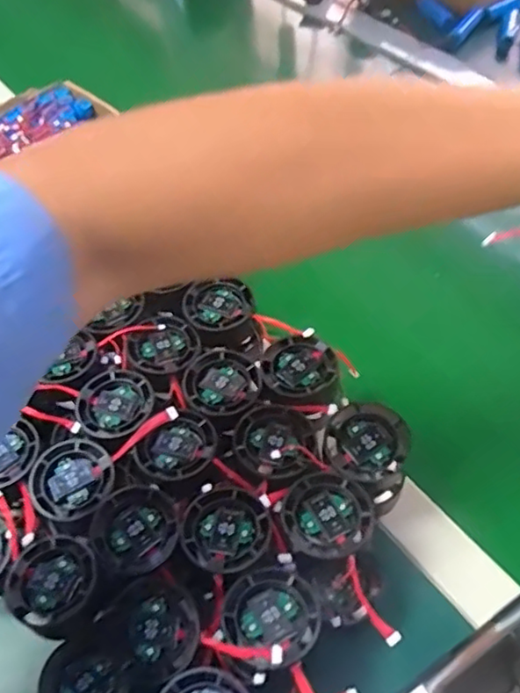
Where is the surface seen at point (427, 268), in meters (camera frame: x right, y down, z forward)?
(0.176, -0.081, 0.674)

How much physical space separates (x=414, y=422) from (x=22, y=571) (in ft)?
1.670

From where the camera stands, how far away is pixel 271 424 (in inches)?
15.63

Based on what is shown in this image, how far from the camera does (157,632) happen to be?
318mm

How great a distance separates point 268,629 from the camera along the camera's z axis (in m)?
0.320

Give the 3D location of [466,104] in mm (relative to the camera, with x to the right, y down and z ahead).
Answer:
(78, -90, 245)

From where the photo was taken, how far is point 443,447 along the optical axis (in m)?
0.732

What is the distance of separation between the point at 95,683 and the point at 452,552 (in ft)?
0.823

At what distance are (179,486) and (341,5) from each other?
0.763m

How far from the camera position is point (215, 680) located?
30.4 cm

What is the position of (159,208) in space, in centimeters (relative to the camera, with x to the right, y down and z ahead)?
(-3.8, -5.1, 23.3)

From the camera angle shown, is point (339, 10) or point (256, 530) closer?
point (256, 530)

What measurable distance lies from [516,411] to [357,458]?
402mm

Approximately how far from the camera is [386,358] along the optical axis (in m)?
0.716

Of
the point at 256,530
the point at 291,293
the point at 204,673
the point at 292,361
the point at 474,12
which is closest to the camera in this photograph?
the point at 204,673

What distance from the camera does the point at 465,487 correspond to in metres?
0.721

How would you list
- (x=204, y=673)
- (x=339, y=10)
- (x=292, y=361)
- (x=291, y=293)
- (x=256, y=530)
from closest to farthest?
1. (x=204, y=673)
2. (x=256, y=530)
3. (x=292, y=361)
4. (x=291, y=293)
5. (x=339, y=10)

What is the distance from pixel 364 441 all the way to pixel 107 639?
196 millimetres

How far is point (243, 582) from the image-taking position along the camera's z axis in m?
0.337

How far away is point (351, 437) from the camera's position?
389mm

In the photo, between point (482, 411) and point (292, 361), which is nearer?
point (292, 361)

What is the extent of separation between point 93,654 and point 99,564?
56 millimetres

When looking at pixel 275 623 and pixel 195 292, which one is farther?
pixel 195 292
